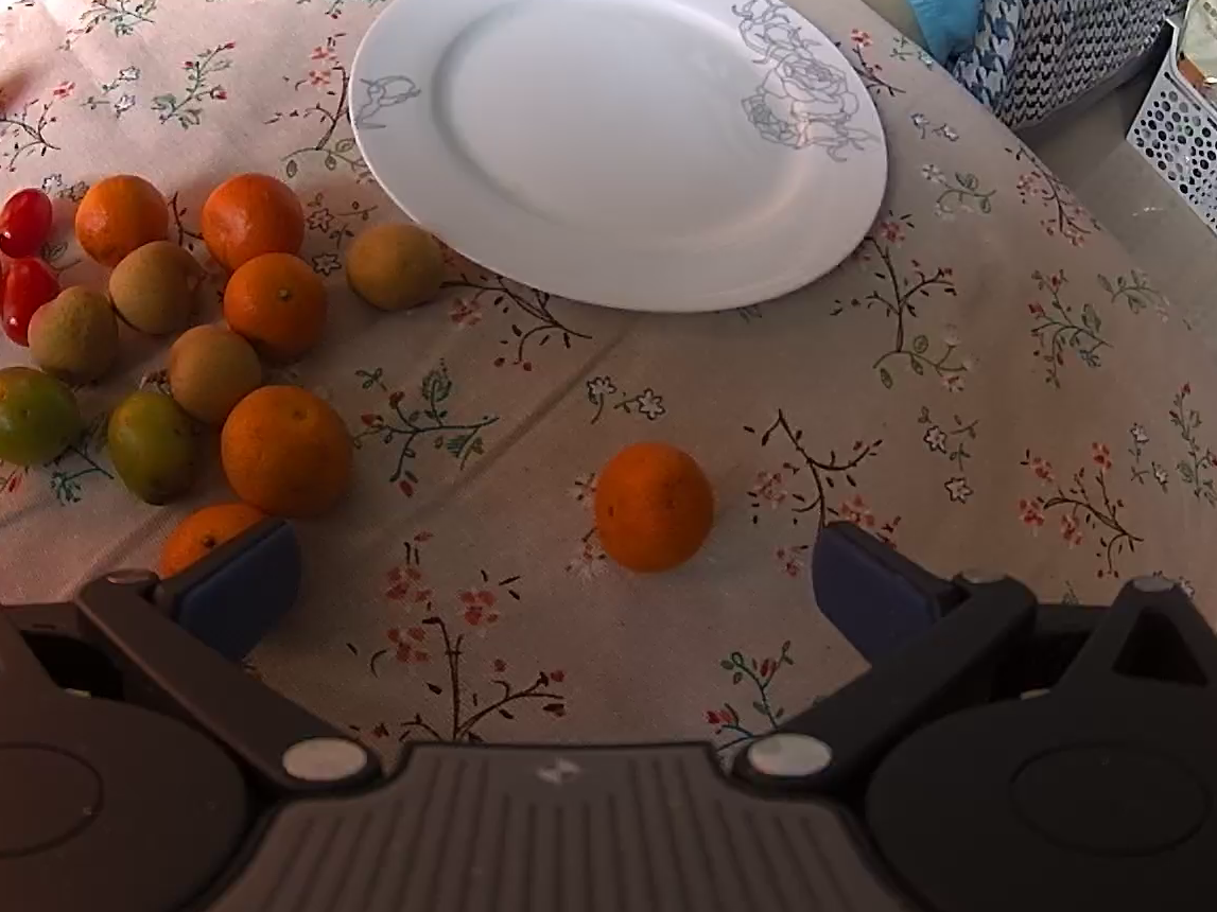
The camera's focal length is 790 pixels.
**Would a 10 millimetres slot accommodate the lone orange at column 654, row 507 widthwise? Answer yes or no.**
no

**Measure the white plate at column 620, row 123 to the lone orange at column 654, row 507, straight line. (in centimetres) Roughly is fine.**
16 centimetres

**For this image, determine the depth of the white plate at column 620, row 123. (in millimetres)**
Maybe 288 millimetres.

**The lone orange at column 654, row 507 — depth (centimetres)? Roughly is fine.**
18 centimetres or so.

